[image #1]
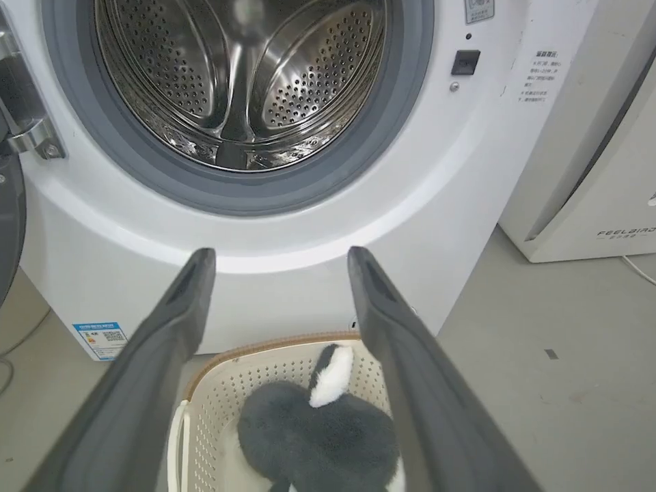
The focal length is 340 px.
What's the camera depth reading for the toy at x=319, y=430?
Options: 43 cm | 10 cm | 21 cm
43 cm
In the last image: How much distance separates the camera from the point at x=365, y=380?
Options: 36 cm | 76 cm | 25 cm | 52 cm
52 cm
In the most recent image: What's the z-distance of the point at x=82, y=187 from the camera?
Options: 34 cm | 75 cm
34 cm
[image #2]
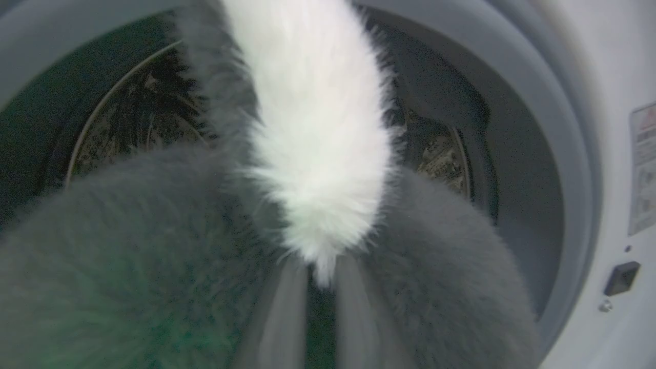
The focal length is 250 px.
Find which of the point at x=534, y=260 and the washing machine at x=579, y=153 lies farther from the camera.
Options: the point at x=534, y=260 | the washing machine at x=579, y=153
the point at x=534, y=260
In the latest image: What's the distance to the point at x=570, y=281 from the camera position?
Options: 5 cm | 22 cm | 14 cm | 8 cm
14 cm
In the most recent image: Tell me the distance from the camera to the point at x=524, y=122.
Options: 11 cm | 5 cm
11 cm
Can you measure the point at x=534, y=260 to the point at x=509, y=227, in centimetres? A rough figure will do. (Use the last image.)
2 cm
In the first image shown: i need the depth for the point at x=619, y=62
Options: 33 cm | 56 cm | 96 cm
56 cm
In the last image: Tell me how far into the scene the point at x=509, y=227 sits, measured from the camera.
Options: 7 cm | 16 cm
16 cm
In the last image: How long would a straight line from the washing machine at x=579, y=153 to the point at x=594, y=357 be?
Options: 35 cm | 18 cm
18 cm
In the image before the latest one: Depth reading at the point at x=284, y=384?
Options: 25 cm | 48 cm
48 cm
